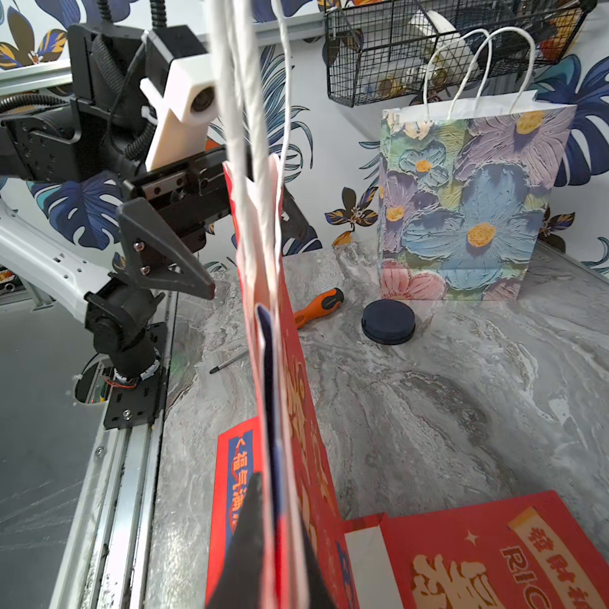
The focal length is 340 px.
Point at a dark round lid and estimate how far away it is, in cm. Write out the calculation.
Location: (386, 318)
Edge pixels: (362, 322), (414, 322)
Span in pixels = 414 - 362 = 52 px
True span ≈ 7.9 cm
Distance from the camera = focal length × true span / span in pixels = 340 × 7.9 / 52 = 51.7 cm
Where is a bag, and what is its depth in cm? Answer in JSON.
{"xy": [471, 166], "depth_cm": 46.2}
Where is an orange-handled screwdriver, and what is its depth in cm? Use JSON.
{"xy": [325, 303], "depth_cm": 58.8}
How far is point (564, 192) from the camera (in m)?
0.647
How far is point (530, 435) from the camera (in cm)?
38.6
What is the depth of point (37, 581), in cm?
34.0
